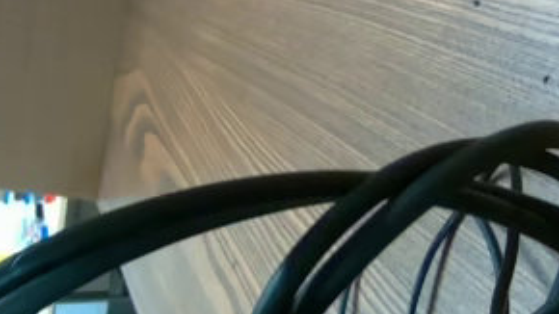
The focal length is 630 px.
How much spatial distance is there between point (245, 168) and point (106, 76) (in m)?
0.494

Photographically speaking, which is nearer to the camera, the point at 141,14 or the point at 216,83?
the point at 216,83

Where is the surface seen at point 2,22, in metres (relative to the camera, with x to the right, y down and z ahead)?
(-0.352, -0.172, 0.815)

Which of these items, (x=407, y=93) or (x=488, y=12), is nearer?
(x=488, y=12)

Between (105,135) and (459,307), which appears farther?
(105,135)

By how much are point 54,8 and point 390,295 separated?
0.688 metres

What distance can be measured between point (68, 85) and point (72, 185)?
15.0 centimetres

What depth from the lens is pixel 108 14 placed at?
0.854m

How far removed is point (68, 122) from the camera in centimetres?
88.8

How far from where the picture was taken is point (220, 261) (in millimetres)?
492

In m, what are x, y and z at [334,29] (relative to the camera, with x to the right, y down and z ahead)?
(0.032, -0.072, 0.358)

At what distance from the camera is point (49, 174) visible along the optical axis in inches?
35.64

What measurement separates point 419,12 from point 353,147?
78 mm

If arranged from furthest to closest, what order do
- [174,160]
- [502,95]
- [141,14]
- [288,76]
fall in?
[141,14] > [174,160] > [288,76] > [502,95]

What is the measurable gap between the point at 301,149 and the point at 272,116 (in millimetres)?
49

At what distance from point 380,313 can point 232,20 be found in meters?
0.285

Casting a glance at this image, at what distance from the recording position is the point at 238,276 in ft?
1.503

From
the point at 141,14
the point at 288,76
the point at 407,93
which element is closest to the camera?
the point at 407,93

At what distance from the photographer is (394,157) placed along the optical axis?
11.71 inches

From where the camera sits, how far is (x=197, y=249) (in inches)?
21.26

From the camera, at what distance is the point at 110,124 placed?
2.938 ft

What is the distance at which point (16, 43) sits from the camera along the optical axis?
0.829m

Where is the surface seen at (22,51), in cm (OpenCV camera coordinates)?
(-33.6, -13.8, 83.5)
